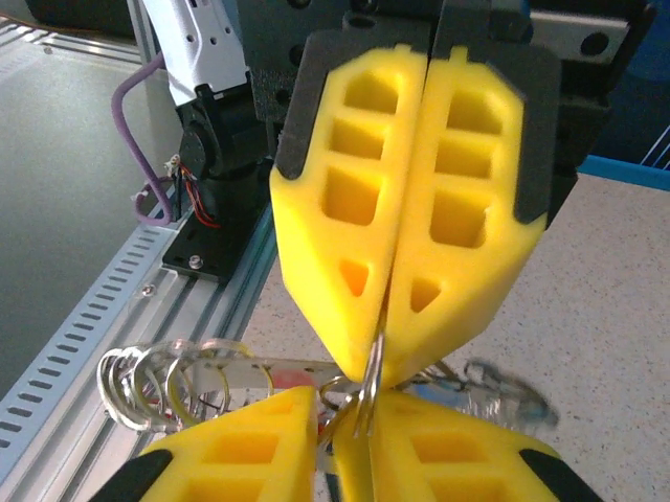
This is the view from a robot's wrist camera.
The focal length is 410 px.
Prompt: Point <72, 71> is how far from the camera?
Response: 64.8 centimeters

Prompt: From this vantage point, how far off is point <616, 231>?
Response: 52.1 centimeters

Prompt: For this image, is the camera closer to point <95, 329> or not, when compared with point <510, 438>? Write 1 for yes and 0 for no.
Response: 0

Prompt: i need the depth for point <371, 152>
Response: 8.3 centimeters

